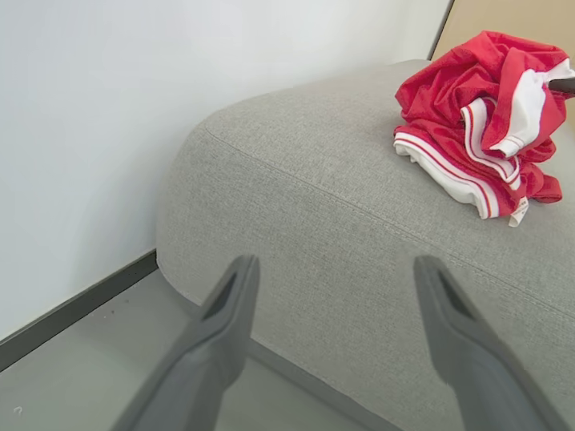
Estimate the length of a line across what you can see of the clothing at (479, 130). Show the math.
True size ~ 17.5 cm
Edge pixels: (469, 202), (495, 33)
Size in the image = sqrt((495 - 469)**2 + (202 - 33)**2) = 171 px
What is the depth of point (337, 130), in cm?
45.1
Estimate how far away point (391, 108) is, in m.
0.551
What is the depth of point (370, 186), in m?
0.393
